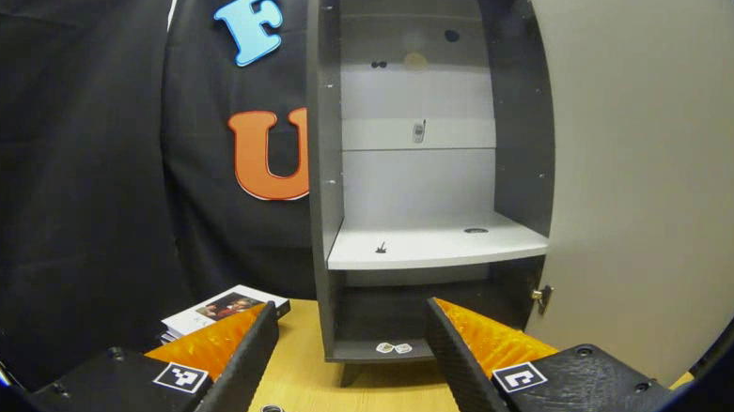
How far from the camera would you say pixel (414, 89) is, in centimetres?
Pixel (414, 89) sits about 58.5 centimetres away.
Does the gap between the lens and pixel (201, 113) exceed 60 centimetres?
yep
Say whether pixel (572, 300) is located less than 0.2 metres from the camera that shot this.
nope
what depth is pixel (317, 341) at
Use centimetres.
It's about 62.6 centimetres away.
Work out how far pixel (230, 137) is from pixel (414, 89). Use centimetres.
I'd say 55.5 centimetres.
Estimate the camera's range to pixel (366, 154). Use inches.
About 24.3 inches.
